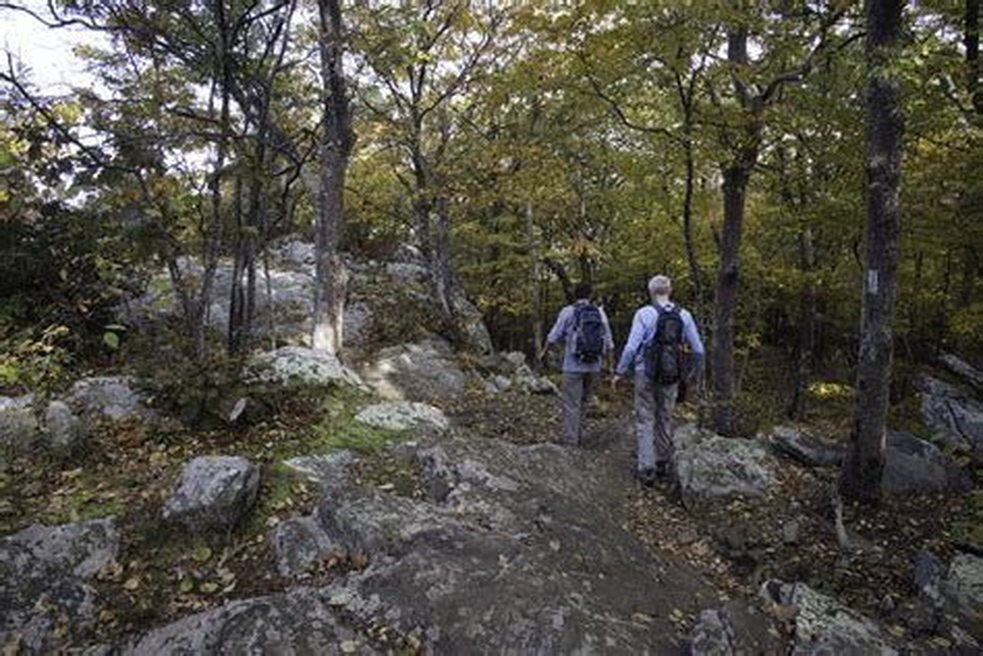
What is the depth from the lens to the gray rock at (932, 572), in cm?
401.8
